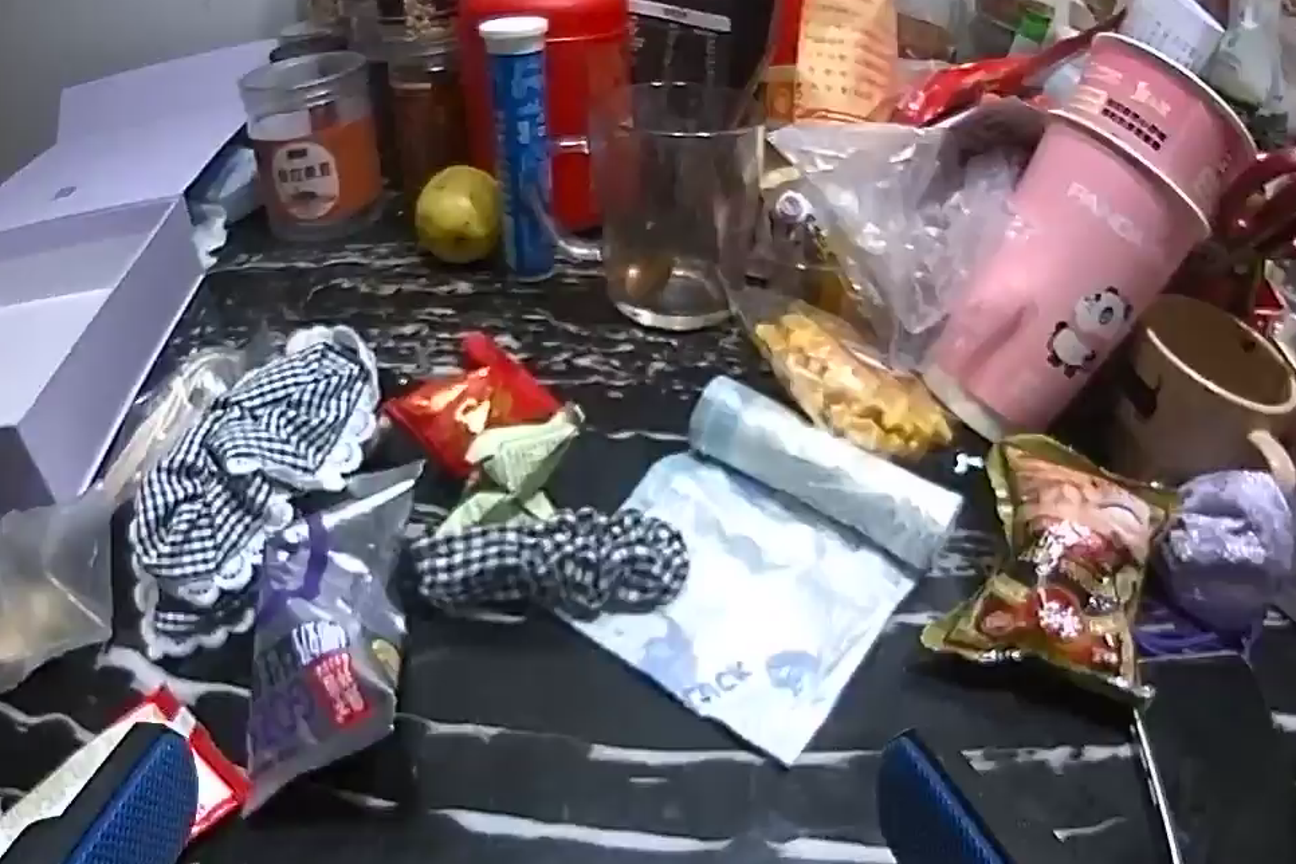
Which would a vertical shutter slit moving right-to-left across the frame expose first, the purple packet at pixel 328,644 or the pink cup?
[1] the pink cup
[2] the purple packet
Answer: [1] the pink cup
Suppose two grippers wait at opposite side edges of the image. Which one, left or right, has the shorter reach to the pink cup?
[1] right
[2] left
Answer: [1] right
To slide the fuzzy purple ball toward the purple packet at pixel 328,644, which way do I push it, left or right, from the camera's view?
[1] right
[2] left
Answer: [2] left
